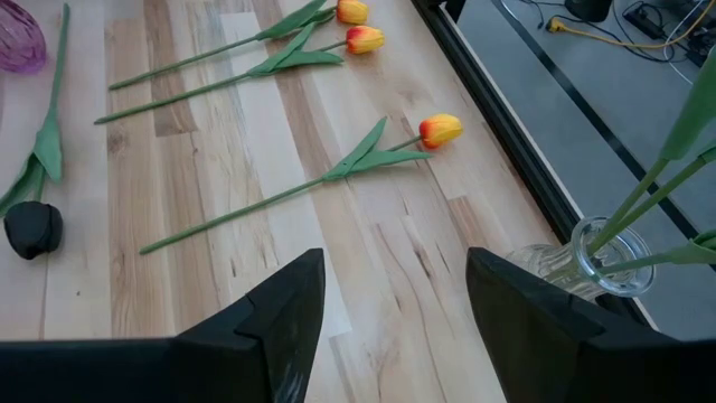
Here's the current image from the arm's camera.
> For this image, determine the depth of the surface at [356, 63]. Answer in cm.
45.0 centimetres.
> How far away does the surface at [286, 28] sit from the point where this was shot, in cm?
45.0 centimetres.
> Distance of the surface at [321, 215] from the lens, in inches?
13.5 inches.
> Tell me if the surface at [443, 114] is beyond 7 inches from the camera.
Yep.
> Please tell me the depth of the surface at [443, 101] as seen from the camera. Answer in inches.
17.2 inches.
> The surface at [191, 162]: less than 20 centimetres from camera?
Nope.
